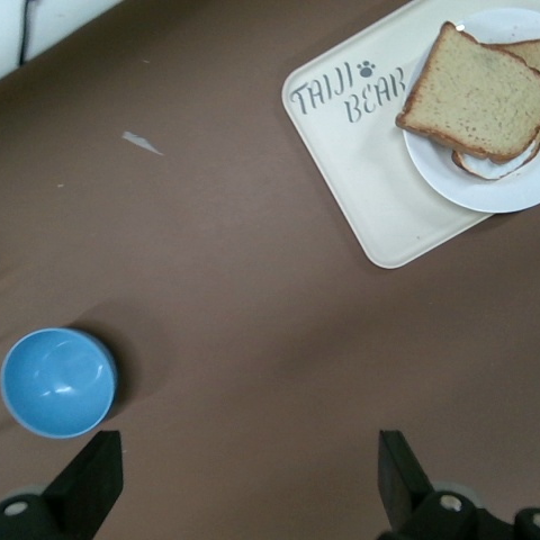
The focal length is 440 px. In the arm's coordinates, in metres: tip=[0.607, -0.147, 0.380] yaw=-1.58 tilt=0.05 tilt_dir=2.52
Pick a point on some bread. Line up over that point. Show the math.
Bread: at (476, 100)
Where the gripper would land: (280, 284)
Gap right in the picture ≈ 0.215 m
Gap up in the picture ≈ 0.203 m
Picture right, in the arm's axes = (cos(yaw), sin(yaw)) = (cos(-1.58), sin(-1.58)) = (-0.009, -1.000)
Picture up, in the arm's axes = (-sin(yaw), cos(yaw)) = (1.000, -0.009)
Move = gap right × picture right + gap up × picture up = 0.215 × (-0.009, -1.000) + 0.203 × (1.000, -0.009) = (0.201, -0.217) m
Goal = tip + move = (0.607, -0.147) + (0.201, -0.217) = (0.808, -0.364) m
Distance to move = √(0.201² + (-0.217)²) = 0.296 m
Lined up before moving (within 0.02 m)? 0.296 ≥ 0.02, so no
